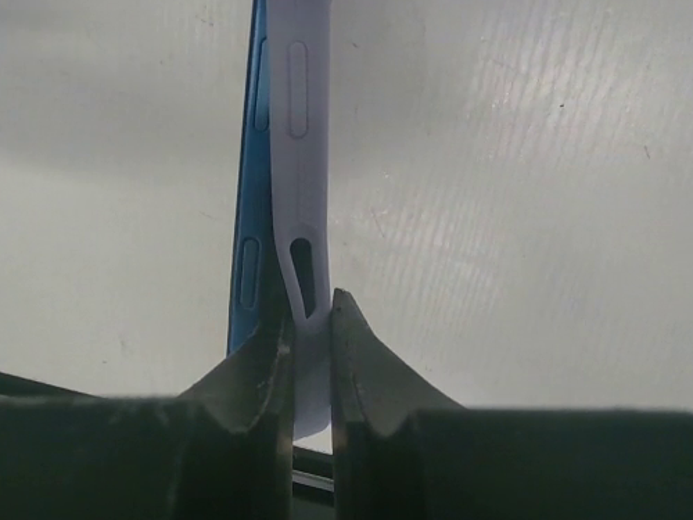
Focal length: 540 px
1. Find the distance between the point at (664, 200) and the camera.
23.7 centimeters
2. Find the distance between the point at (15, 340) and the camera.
32.3 centimeters
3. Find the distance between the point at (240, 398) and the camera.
7.9 centimeters
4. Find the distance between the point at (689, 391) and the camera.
27.9 centimeters
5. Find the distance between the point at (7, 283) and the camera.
30.6 centimeters
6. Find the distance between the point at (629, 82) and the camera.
21.9 centimeters
